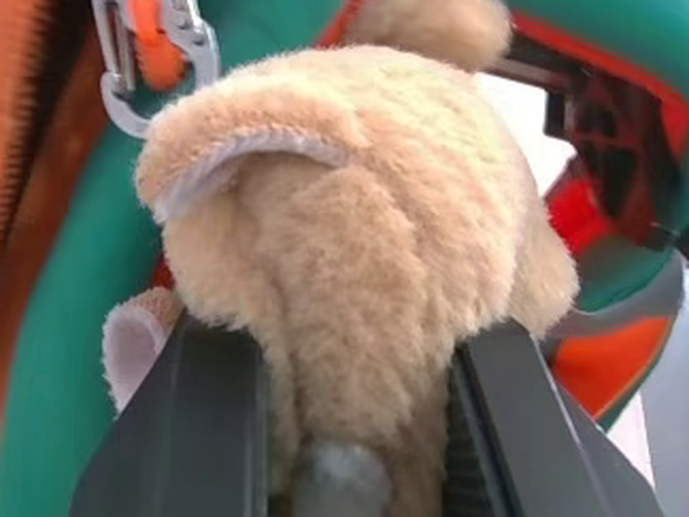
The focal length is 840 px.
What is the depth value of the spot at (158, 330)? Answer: about 8.2 cm
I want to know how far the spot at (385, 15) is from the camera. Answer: about 10.3 cm
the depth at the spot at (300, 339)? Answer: about 7.5 cm
